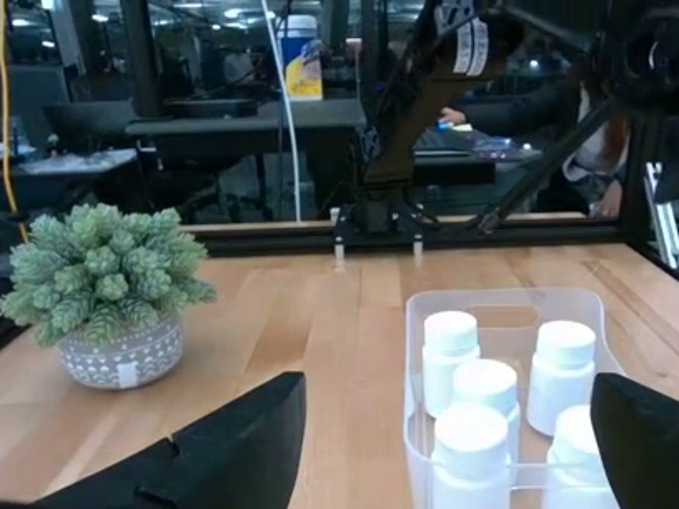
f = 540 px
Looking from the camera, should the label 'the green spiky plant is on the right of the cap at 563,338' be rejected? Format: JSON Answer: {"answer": "yes"}
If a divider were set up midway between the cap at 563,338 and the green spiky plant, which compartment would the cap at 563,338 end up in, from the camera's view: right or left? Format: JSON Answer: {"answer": "right"}
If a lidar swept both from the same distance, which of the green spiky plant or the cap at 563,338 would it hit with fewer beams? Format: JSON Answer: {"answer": "the cap"}
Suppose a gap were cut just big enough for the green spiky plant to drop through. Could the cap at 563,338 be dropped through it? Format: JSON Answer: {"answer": "yes"}
